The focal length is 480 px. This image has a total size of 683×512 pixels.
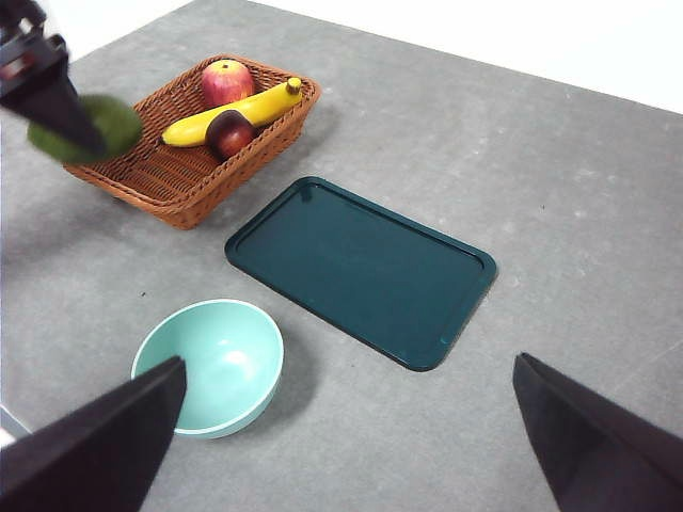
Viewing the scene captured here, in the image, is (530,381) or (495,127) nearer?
(530,381)

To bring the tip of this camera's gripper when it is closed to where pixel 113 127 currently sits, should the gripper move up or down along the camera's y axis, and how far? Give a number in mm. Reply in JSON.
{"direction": "up", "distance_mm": 150}

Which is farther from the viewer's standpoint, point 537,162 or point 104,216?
point 537,162

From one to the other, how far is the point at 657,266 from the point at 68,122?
58.4 centimetres

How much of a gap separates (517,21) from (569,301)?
471mm

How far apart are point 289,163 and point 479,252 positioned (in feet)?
0.91

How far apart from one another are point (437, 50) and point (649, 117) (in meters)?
0.35

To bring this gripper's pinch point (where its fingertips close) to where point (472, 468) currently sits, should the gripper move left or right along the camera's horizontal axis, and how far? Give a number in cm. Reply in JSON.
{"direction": "right", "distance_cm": 9.6}

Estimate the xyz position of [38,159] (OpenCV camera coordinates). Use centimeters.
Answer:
(-42.3, -13.0, 65.8)

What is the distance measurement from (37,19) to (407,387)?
1.431 feet

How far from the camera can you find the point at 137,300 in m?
0.50

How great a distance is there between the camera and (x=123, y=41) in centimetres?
87.6

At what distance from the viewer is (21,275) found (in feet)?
1.73

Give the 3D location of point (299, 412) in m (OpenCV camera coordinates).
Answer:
(-0.044, 0.137, 0.418)

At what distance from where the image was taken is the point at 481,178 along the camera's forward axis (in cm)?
61.1

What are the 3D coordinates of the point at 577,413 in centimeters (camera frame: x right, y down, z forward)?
(4.4, 3.0, 9.3)

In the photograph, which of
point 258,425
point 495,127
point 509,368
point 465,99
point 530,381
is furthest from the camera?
point 465,99

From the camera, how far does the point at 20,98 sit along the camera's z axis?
0.38 meters

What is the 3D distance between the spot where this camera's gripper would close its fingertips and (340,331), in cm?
35.0

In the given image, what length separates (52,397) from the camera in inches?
17.02

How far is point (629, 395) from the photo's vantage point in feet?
1.38

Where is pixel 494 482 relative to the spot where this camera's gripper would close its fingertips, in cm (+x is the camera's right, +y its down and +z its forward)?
(11.2, 14.8, 25.3)

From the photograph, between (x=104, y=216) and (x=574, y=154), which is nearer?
(x=104, y=216)

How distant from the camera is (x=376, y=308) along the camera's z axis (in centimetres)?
48.1

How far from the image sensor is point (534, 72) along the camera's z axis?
0.77m

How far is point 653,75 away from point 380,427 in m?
0.63

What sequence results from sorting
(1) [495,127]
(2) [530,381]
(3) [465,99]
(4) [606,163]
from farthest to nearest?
(3) [465,99], (1) [495,127], (4) [606,163], (2) [530,381]
